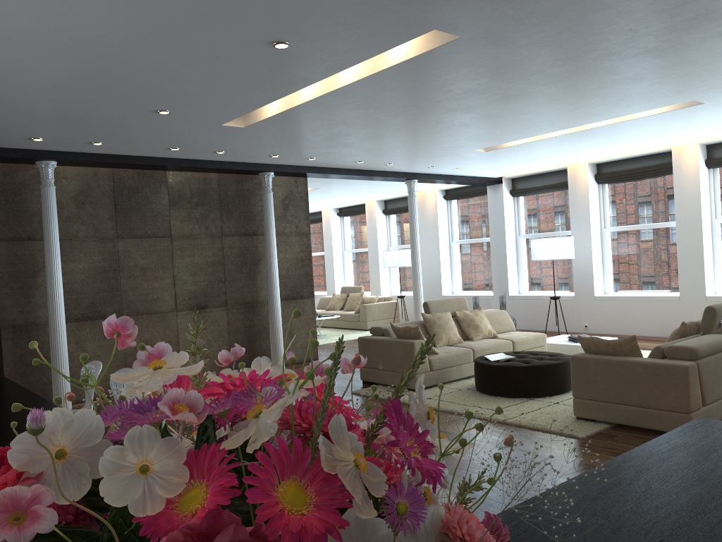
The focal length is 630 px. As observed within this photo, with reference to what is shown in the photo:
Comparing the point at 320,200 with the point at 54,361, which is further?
the point at 320,200

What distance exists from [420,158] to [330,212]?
25.1 feet

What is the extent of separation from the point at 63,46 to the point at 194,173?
15.5ft

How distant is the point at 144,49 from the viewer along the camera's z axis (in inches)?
162

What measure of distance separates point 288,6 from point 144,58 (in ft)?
4.21

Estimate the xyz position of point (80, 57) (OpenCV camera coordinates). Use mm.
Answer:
(-1882, -1429, 4188)

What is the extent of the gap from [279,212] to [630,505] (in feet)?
27.8

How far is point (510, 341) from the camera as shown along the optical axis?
8.20 m

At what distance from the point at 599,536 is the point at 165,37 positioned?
3.74m

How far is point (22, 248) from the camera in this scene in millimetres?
7288

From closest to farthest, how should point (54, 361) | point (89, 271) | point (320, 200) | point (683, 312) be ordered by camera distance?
point (54, 361) < point (89, 271) < point (683, 312) < point (320, 200)

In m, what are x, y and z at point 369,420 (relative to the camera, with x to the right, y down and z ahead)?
(0.01, 0.15, 0.61)

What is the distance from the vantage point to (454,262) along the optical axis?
1387 centimetres

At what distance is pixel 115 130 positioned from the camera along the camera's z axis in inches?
250

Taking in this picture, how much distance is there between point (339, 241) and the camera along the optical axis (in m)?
16.9

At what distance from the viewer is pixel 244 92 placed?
5.26 m

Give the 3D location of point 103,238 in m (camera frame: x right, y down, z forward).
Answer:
(-3.24, -0.41, 7.87)

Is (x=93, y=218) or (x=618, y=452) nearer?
(x=618, y=452)

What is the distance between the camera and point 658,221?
10.4 metres

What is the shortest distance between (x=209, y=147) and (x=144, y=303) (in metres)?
2.26

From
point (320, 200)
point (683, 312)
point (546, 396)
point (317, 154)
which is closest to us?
point (546, 396)

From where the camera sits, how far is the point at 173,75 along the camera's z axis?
15.4 ft

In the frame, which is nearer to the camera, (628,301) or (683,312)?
(683,312)
